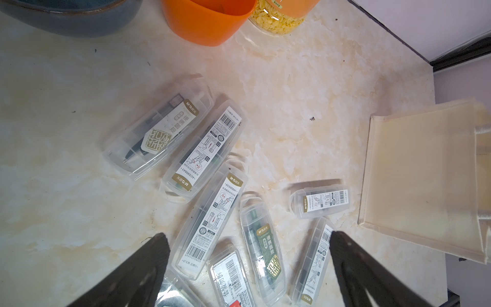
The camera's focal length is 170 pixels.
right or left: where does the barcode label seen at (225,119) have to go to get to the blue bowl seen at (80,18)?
left
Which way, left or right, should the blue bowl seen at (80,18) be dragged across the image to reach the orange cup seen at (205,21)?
right
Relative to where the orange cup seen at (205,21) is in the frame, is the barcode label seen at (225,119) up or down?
down
